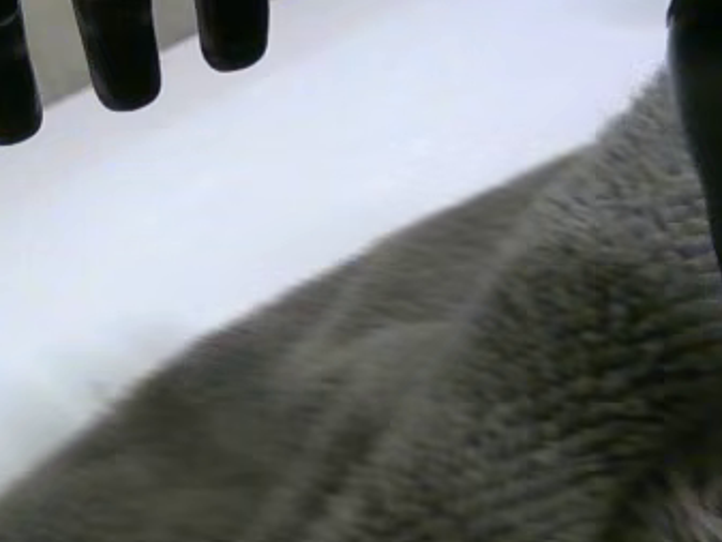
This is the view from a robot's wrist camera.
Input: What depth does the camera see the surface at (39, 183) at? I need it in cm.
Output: 48.6 cm.
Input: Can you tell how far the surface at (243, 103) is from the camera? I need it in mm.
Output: I'd estimate 511 mm.
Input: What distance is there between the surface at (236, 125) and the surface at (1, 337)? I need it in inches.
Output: About 7.6 in apart.
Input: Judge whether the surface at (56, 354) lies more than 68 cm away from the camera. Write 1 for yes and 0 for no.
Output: 0
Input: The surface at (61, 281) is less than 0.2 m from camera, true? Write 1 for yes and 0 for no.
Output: 0
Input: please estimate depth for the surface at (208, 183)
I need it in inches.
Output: Close to 17.0 in.
